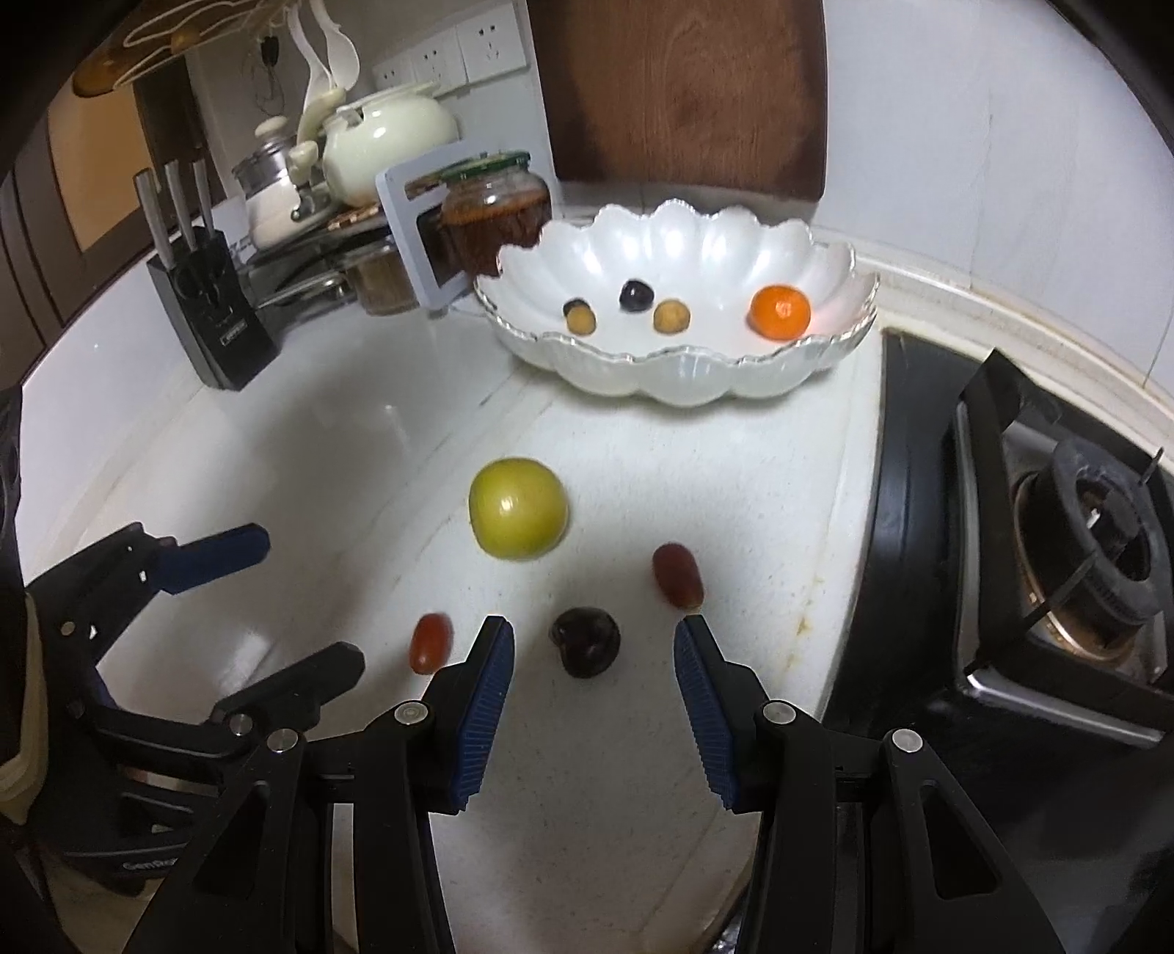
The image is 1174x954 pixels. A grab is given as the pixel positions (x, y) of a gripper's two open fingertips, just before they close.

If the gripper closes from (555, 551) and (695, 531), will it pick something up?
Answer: No

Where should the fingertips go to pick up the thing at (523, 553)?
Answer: [[462, 556], [588, 499]]

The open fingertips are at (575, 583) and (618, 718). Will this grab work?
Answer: Yes

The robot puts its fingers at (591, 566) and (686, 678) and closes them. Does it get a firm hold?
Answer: No

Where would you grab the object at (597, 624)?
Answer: [[538, 668], [643, 624]]

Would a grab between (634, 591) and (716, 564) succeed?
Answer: Yes

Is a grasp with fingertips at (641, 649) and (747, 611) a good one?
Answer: No

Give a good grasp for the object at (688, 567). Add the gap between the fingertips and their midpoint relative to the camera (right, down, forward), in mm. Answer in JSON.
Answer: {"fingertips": [[633, 594], [719, 569]], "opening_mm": 40, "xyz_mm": [37, 34, 197]}

